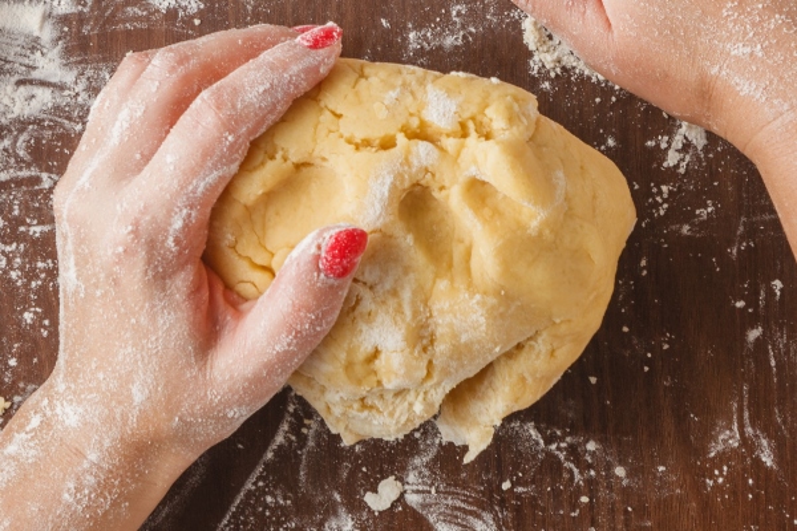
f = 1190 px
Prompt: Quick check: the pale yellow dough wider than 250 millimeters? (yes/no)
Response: no

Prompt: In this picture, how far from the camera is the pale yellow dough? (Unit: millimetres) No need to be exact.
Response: 369

